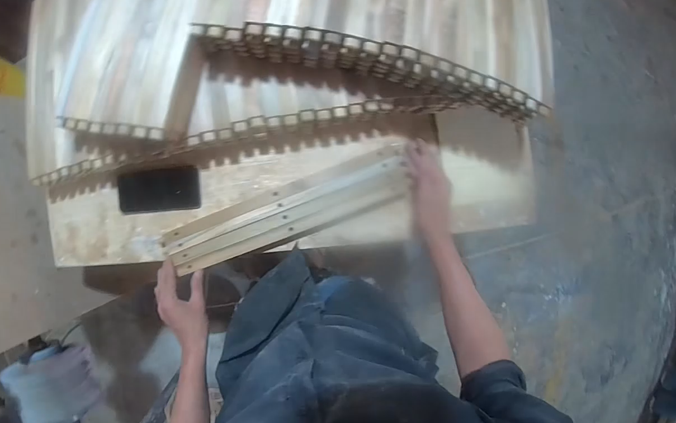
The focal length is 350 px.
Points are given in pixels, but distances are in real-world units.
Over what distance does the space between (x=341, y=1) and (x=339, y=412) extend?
458mm

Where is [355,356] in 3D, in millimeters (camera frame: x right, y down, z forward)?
(25, 158, 358)

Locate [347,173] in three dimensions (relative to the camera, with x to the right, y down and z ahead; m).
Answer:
(0.017, -0.062, 0.568)

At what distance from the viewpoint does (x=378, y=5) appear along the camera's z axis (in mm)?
398

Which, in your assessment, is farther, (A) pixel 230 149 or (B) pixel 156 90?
(A) pixel 230 149

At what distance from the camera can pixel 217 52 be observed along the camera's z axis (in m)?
0.46

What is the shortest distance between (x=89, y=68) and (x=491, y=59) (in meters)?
0.58

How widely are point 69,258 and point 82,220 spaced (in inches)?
3.46

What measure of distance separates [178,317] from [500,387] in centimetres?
46.8

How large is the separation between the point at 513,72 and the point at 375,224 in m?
0.34

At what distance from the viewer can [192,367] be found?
44.9cm

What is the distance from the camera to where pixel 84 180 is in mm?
517

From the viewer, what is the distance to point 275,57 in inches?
18.54

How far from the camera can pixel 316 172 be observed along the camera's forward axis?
1.865ft

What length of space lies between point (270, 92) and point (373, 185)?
0.22 meters

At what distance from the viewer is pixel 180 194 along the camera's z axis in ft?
1.80

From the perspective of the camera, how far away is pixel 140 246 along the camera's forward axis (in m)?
0.55

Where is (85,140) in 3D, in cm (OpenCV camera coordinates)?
(-40.6, -12.5, 44.6)

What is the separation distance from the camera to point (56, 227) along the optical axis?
0.52 meters
